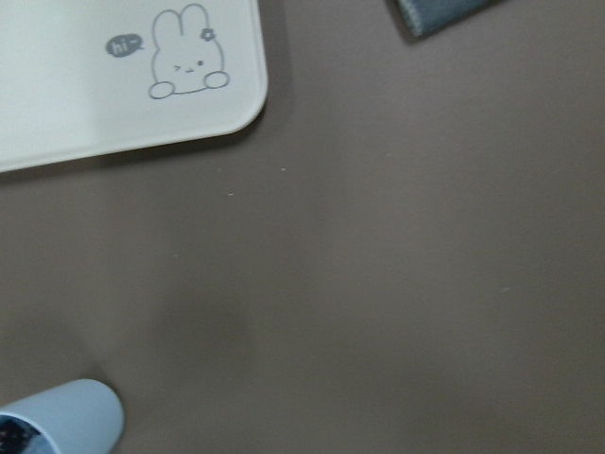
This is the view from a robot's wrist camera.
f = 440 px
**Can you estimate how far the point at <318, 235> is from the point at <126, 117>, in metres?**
0.166 metres

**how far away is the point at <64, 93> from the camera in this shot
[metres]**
0.327 metres

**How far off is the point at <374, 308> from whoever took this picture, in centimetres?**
30.7 centimetres

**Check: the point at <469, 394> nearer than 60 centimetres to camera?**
yes

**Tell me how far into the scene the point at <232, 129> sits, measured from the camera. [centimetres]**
30.7 centimetres

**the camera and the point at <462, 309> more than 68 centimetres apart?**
no

